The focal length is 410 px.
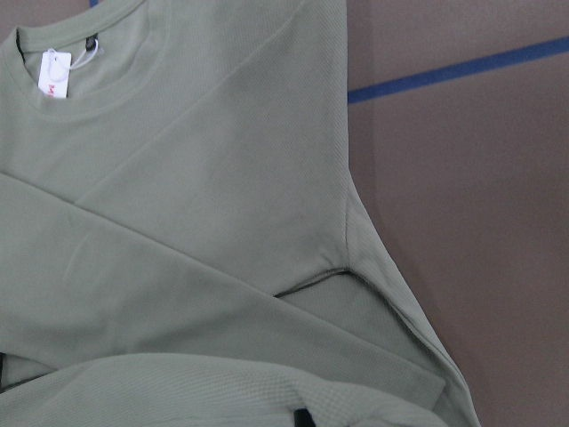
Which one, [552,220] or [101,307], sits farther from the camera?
[101,307]

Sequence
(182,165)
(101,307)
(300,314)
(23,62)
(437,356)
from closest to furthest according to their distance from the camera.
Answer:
(437,356)
(300,314)
(182,165)
(101,307)
(23,62)

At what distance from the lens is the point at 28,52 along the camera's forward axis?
42.1cm

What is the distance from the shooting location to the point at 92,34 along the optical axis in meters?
0.394

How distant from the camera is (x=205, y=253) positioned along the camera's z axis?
35.6 cm

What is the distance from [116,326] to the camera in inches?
15.30

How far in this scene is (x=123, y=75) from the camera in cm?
38.3

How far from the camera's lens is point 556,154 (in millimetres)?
273

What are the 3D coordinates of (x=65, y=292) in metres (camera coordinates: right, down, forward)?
(-0.219, 0.080, 0.408)

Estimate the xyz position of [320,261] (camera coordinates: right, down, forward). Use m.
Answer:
(0.028, 0.039, 0.325)

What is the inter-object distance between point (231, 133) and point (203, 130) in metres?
0.028

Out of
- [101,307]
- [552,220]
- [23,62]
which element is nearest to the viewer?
[552,220]

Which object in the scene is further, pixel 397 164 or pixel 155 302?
pixel 155 302

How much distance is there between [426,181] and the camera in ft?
0.983

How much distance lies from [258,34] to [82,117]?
193 millimetres

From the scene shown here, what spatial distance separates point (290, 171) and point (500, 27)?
180 millimetres

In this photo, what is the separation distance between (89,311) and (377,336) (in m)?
0.274

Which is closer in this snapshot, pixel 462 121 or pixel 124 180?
pixel 462 121

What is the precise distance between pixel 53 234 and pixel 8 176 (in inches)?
3.35

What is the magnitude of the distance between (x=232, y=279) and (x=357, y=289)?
0.105m

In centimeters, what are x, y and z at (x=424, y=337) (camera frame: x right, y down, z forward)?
(10.1, 9.1, 30.0)

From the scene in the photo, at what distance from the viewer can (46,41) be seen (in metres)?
0.413

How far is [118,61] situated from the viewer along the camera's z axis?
0.385m
